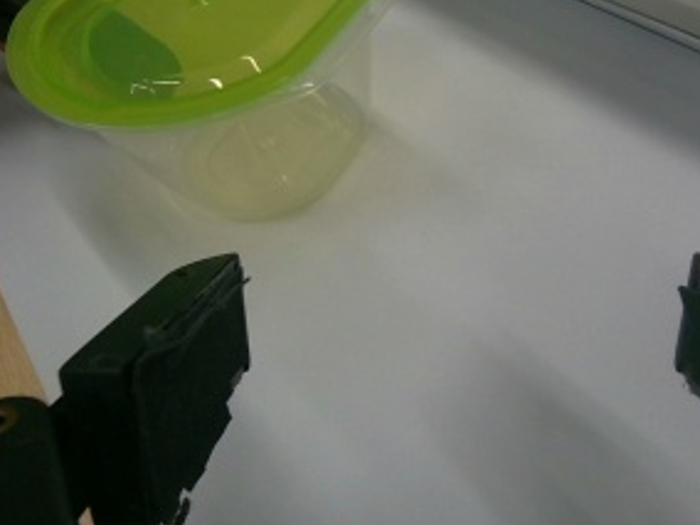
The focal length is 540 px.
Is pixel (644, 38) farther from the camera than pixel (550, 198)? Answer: yes
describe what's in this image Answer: A clear plastic container with a green lid sits on a white surface, with dark, worn gripper fingers in the foreground.
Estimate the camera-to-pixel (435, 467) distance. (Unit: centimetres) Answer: That's 13.6 cm.
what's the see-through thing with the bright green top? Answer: It's a plastic container with a lid.
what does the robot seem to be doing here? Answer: Possibly reaching for a container
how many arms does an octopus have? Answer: Eight
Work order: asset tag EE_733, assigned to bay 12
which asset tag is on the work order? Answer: EE_733
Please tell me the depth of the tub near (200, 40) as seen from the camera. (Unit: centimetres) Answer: 15.7 cm from the camera.
